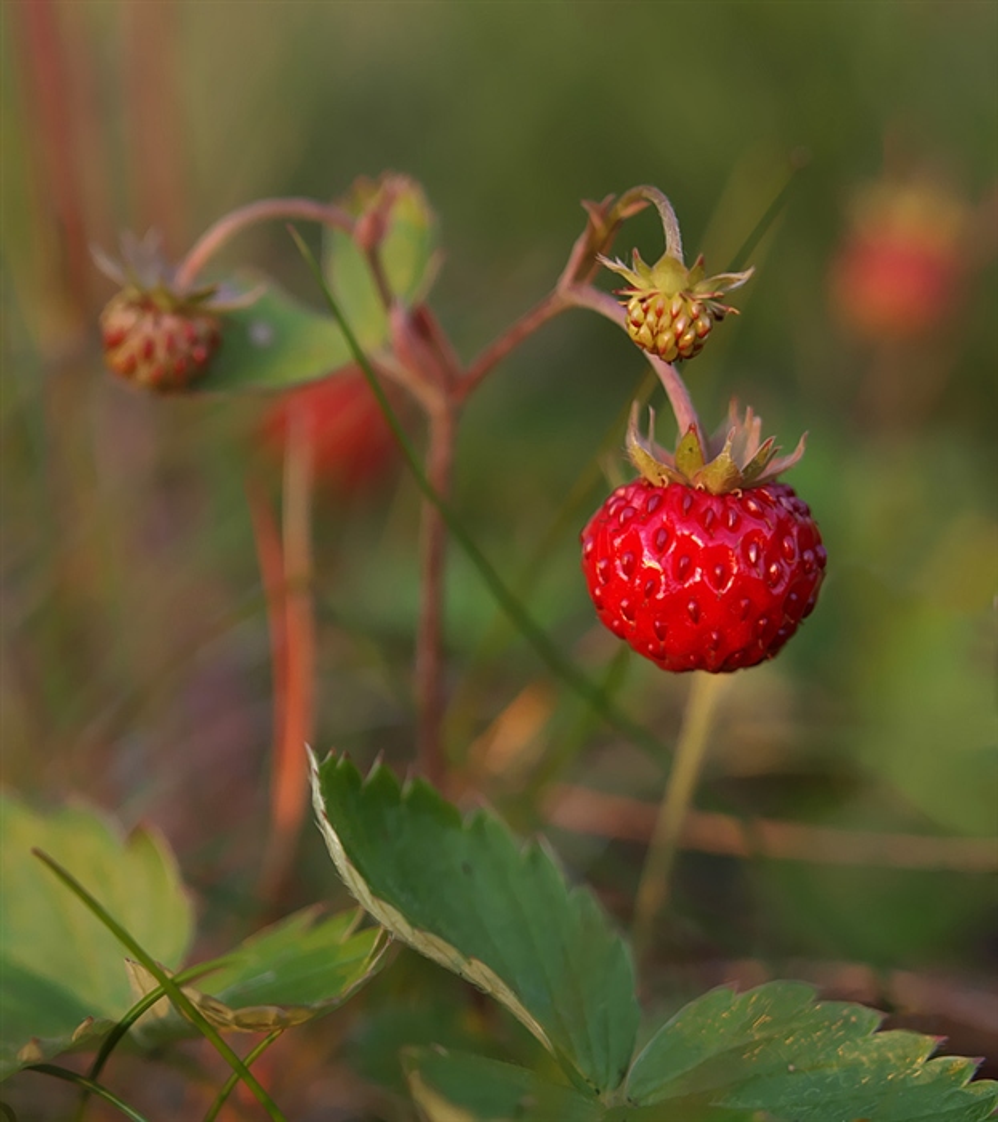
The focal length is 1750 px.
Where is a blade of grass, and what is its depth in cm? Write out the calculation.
Pixel: (476, 555)
Edge pixels: (289, 228), (654, 757)
Size in the image = sqrt((654 - 289)^2 + (757 - 228)^2) = 643 px
Physical size ≈ 4.2 cm
Distance from the camera = focal length * physical size / size in the image = 1750 * 4.2 / 643 = 11.4 cm
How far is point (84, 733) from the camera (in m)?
0.135
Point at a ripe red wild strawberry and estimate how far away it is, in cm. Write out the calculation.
Pixel: (704, 555)
Edge pixels: (649, 657), (758, 423)
Size in the image = sqrt((758 - 649)^2 + (657 - 423)^2) = 258 px
Physical size ≈ 1.3 cm
Distance from the camera = focal length * physical size / size in the image = 1750 * 1.3 / 258 = 8.8 cm
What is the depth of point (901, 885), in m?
0.132
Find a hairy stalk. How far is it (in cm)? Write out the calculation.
Pixel: (433, 592)
Edge pixels: (430, 778), (442, 399)
Size in the image = sqrt((442 - 430)^2 + (778 - 399)^2) = 379 px
Physical size ≈ 2.4 cm
Distance from the camera = focal length * physical size / size in the image = 1750 * 2.4 / 379 = 11.1 cm
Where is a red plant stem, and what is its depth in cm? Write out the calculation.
Pixel: (295, 657)
Edge pixels: (271, 898), (305, 412)
Size in the image = sqrt((305 - 271)^2 + (898 - 412)^2) = 487 px
Physical size ≈ 3.6 cm
Distance from the camera = focal length * physical size / size in the image = 1750 * 3.6 / 487 = 12.9 cm
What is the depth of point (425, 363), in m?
0.104
